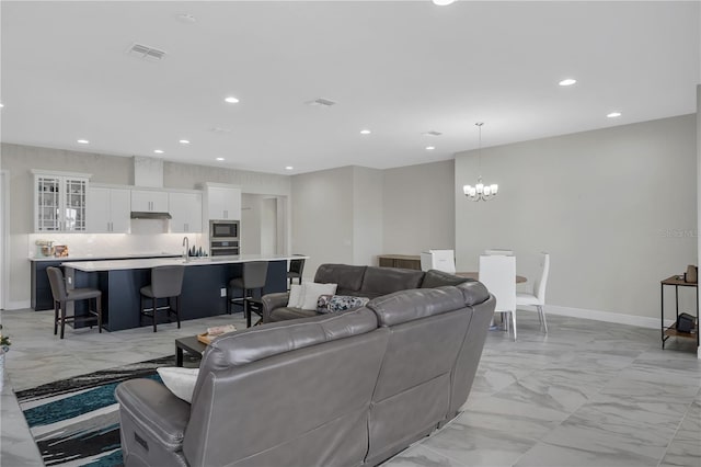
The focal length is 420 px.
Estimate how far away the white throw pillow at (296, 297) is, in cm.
470.7
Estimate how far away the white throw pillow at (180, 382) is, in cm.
176.4
